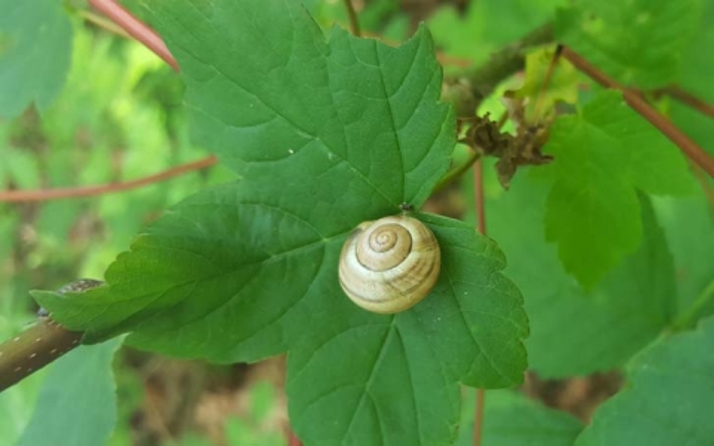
Question: I need the width of the snail shell near <388, 263>.
Answer: 1.9 cm

Question: What distance separates the snail shell near <388, 263> from the camera?
Answer: 21.5 cm

